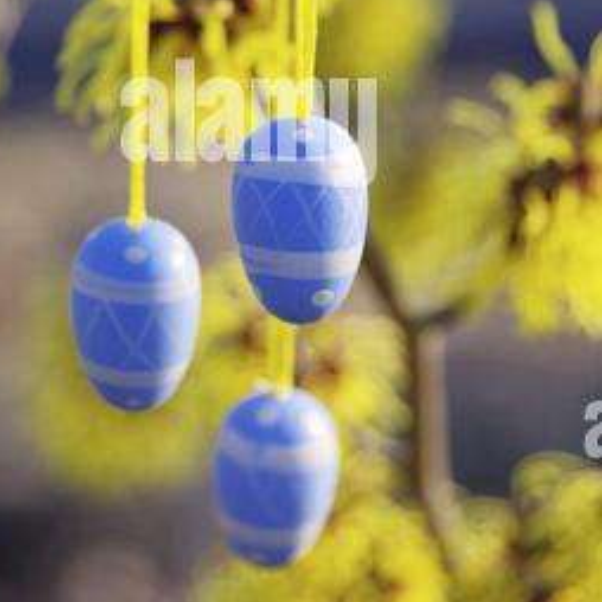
Looking at this photo, what's the depth of the spot at [536, 228]? Roughly is fine. Answer in a sentence.
The camera's distance to the spot at [536, 228] comes out to 0.46 meters.
Looking at this photo, what's the depth of the blue easter egg at [299, 216]? Roughly is fine. Answer in a sentence.
The camera's distance to the blue easter egg at [299, 216] comes out to 0.38 meters.
Looking at this photo, what's the depth of the spot at [385, 536]? Roughly is fine. Answer in a sentence.
The camera's distance to the spot at [385, 536] comes out to 0.50 meters.
Looking at this photo, what's the depth of the spot at [126, 332]? Roughly is fine. Answer in a sentence.
The camera's distance to the spot at [126, 332] comes out to 0.41 meters.
Looking at this photo, what's the depth of the spot at [370, 532]? Roughly is fine. Answer in a sentence.
The camera's distance to the spot at [370, 532] comes out to 0.50 meters.
So how far is the blue easter egg at [299, 216] from the spot at [126, 332]? Roughly is fine. Answer in a sentence.
A string stretched from the blue easter egg at [299, 216] to the spot at [126, 332] would measure 0.04 meters.
